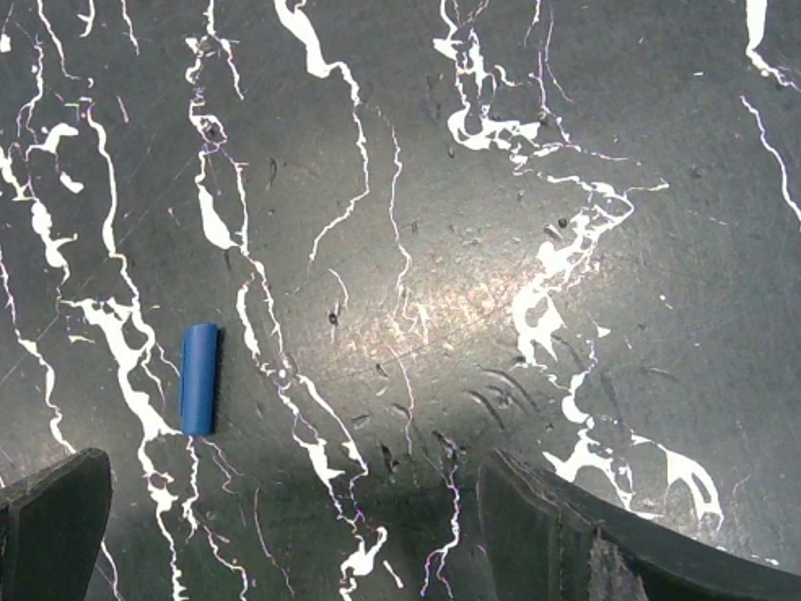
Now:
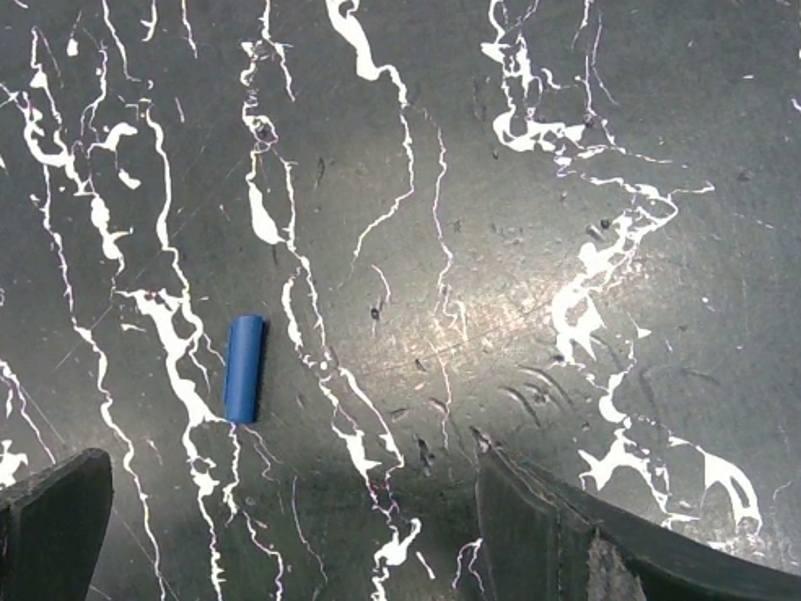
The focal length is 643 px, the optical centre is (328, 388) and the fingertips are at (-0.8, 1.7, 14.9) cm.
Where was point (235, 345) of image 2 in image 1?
[189, 355]
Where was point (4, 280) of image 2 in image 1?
out of view
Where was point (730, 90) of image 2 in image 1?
[680, 87]
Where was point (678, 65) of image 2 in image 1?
[630, 62]
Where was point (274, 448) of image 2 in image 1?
[234, 460]
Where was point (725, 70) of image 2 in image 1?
[675, 67]
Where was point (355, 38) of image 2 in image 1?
[304, 33]
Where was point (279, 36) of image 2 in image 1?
[225, 32]
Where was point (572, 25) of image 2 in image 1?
[524, 21]
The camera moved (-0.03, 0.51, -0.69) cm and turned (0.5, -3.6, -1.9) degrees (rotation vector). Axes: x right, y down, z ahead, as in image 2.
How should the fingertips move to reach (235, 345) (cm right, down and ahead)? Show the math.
Match in image 1: (189, 355)
Lens distortion: small
Corrected for the turn = (189, 355) rotated by (-0.5, 3.6, 1.9) degrees = (232, 357)
Shift in y = 357 - 345 = 12 px
Pixels from centre = 357 - 388 = -31 px
Depth = (focal length * move down - pixels from centre * move ahead) / shift = (643 * 0.51 - (-31) * (-0.69)) / 12 = (327.93 - 21.39) / 12 = 306.54 / 12 = 25.5 cm
Right of the camera = (x - centre x) * depth / focal length = (235 - 328) * 25.5 / 643 = -3.7 cm
Down from the camera = (y - centre y) * depth / focal length = (345 - 388) * 25.5 / 643 = -1.7 cm
Offset = (right, down, depth) - fingertips = (-3.7, -1.7, 25.5) - (-0.8, 1.7, 14.9) = (-2.9, -3.4, 10.6) cm
Would closing now pinch that exact spot? no
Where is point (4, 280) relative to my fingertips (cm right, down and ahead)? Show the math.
Match in image 1: out of view, so can't triangulate
Depth by eye: about 28.8 cm
Right of the camera: about -14.7 cm
Down from the camera: about -4.9 cm
Offset = (right, down, depth) - fingertips = (-14.7, -4.9, 28.8) - (-0.8, 1.7, 14.9) = (-13.9, -6.6, 13.9) cm
Would closing now pinch that exact spot? no
